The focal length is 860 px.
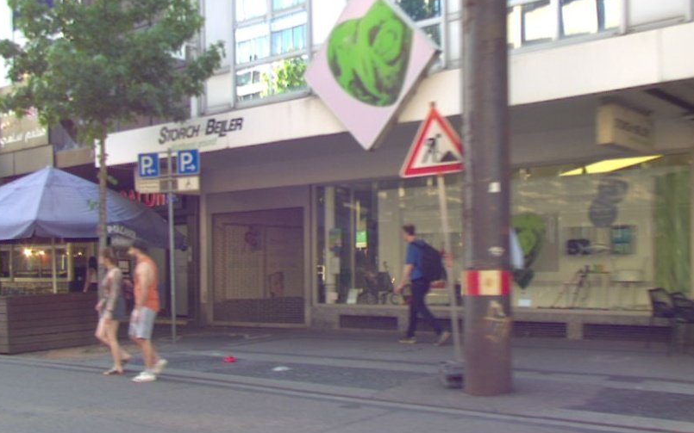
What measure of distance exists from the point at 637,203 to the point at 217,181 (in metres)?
9.03

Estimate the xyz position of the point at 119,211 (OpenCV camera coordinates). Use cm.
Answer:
(-452, -10, 1693)

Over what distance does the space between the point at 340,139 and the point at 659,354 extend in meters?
5.88

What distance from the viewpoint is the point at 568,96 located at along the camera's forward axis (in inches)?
423

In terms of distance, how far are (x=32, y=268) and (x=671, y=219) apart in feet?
60.9

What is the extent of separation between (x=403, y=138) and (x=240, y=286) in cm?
710

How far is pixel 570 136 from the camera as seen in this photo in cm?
1376

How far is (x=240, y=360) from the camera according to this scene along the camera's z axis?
506 inches

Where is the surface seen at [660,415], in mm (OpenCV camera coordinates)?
(2874, 1776, 7890)

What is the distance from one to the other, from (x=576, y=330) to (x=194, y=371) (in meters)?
5.98

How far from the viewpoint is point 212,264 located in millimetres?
18966

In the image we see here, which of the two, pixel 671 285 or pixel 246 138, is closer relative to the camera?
pixel 671 285

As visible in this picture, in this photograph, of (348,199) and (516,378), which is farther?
(348,199)

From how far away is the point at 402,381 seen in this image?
1017 cm

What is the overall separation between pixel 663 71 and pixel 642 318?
432 cm

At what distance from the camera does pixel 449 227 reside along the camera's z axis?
16055 millimetres

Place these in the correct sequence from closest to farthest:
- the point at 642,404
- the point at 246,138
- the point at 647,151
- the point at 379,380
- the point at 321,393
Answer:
the point at 642,404, the point at 321,393, the point at 379,380, the point at 647,151, the point at 246,138

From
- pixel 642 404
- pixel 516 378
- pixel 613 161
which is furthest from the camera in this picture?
pixel 613 161

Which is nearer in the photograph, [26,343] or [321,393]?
[321,393]

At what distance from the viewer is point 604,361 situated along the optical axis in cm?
1115

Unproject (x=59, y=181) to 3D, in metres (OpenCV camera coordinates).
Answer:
(-5.69, -0.67, 16.91)

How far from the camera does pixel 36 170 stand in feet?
61.4

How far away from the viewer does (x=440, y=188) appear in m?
16.3
